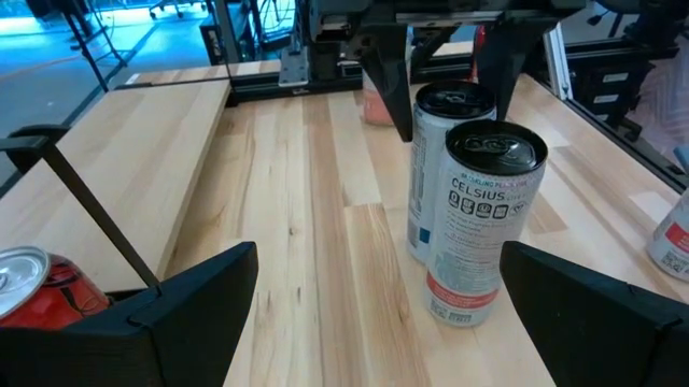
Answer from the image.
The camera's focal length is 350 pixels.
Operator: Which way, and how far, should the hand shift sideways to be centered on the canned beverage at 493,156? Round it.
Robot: right: 7 cm
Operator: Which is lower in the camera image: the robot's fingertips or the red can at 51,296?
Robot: the red can at 51,296
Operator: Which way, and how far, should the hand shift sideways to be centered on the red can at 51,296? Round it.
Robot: left: 17 cm
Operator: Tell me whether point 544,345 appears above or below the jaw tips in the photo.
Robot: below
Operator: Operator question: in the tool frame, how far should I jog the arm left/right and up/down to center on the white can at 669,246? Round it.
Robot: right: 28 cm; down: 9 cm
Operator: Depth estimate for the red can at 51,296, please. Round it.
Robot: 18 cm
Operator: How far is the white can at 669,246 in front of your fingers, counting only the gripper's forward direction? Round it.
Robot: 19 cm
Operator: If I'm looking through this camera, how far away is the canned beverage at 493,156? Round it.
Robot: 20 cm
